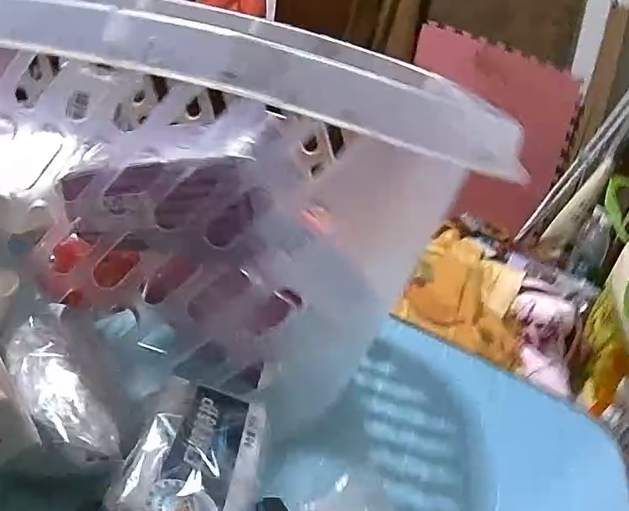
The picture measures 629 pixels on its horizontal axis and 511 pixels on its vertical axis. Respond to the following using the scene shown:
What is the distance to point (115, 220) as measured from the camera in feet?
0.59

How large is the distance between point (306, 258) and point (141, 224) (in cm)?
4.9

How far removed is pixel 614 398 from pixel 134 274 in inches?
37.25

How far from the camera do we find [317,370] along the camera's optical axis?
20.2 cm

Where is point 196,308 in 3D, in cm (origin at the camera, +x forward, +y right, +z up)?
(19.0, -3.6, -1.6)

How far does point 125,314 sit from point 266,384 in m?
0.05

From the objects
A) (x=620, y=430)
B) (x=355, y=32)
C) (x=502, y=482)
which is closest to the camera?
(x=502, y=482)

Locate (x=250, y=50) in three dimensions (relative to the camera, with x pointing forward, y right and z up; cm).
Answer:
(14.3, -1.3, 4.9)

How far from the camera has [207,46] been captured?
0.468ft

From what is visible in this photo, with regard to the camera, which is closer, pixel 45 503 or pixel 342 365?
pixel 45 503

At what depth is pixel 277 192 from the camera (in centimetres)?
16.8

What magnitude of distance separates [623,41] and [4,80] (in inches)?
110.71

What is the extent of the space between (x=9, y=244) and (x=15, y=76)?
61 millimetres

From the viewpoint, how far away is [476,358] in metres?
0.33

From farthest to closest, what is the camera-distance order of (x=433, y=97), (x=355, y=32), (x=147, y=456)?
1. (x=355, y=32)
2. (x=433, y=97)
3. (x=147, y=456)

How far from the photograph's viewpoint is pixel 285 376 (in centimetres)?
20.1

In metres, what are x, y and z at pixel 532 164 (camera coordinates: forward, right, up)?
(2.610, 0.957, 0.418)

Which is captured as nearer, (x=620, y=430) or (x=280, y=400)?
(x=280, y=400)

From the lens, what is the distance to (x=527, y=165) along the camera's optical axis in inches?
103.09

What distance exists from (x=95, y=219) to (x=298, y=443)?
0.10 metres

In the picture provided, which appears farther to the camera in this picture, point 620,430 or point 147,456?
point 620,430

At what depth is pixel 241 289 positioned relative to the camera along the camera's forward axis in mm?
185

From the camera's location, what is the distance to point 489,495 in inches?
8.84
